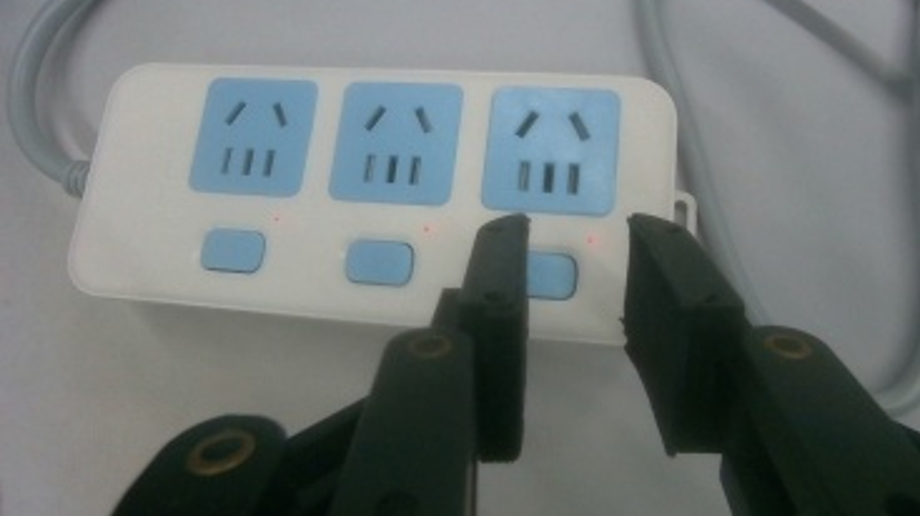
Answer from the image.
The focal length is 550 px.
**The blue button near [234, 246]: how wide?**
0.012 metres

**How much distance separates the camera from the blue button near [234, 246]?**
0.147 metres

